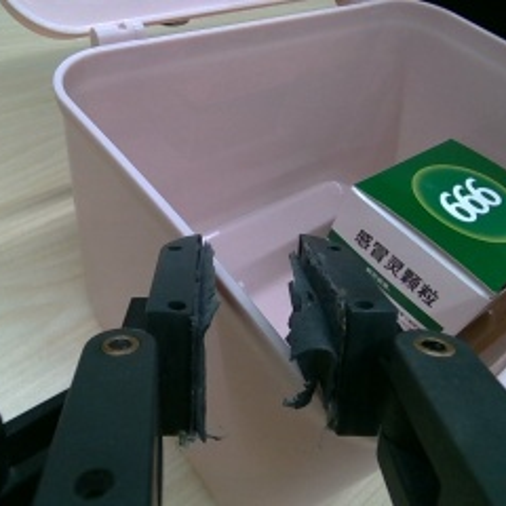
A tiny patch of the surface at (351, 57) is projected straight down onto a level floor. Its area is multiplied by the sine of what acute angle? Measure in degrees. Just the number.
8
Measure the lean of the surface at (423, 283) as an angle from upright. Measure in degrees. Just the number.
2
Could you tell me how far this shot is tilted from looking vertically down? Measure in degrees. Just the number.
43
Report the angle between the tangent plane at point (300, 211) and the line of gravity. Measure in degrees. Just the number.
86
